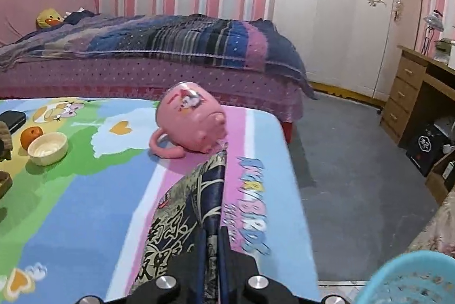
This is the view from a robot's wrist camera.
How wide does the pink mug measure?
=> roughly 8.8 centimetres
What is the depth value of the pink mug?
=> roughly 28.6 centimetres
